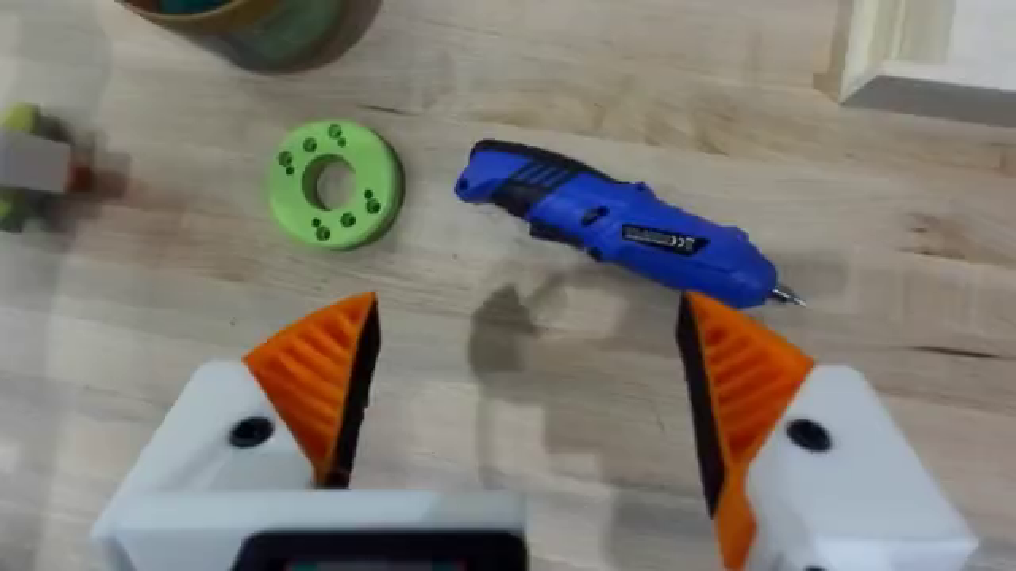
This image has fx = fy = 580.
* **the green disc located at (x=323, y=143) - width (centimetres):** 9
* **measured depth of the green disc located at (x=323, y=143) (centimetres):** 39
